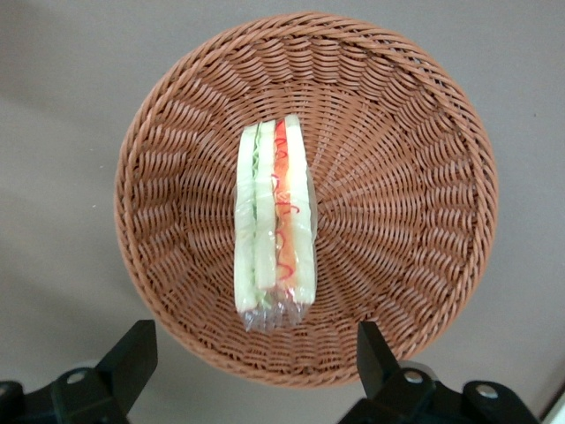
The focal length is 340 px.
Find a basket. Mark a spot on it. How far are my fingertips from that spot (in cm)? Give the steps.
Where the fingertips would meet: at (259, 326), depth ≈ 16.3 cm
Basket: at (399, 154), depth ≈ 28.6 cm
Ahead = object depth − fingertip depth = 28.6 − 16.3 = 12.3 cm
Right of the fingertips ≈ 10.8 cm
Down from the fingertips ≈ -10.5 cm
Total distance = √(ahead² + right² + down²) = √(12.3² + 10.8² + (-10.5)²) = 19.4 cm
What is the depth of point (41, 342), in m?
0.354
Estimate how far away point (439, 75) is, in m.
0.234
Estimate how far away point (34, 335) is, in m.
0.353
